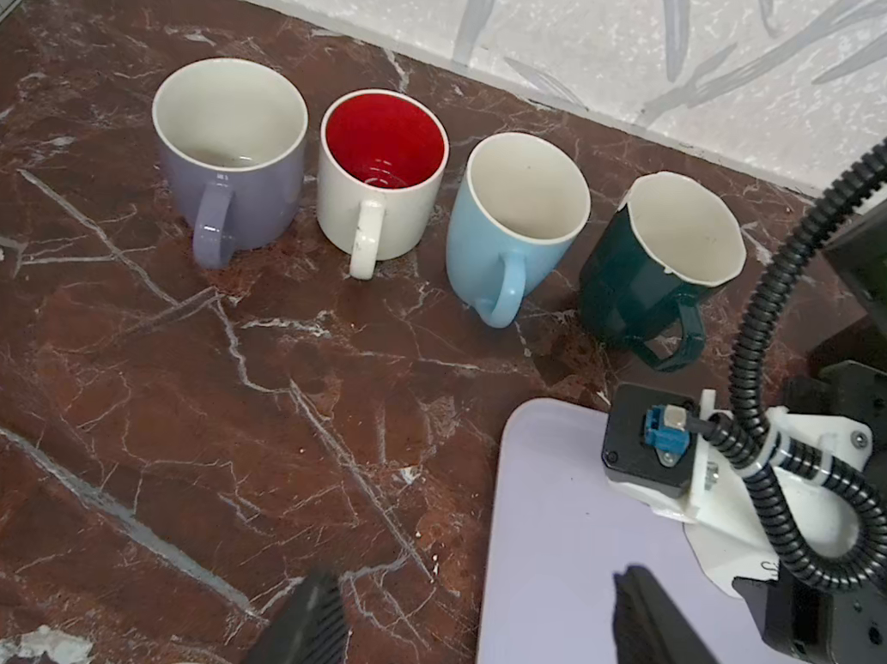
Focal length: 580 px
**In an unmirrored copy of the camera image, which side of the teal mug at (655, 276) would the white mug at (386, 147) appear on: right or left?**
Left.

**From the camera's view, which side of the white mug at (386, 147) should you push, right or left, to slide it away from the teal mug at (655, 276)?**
Right.

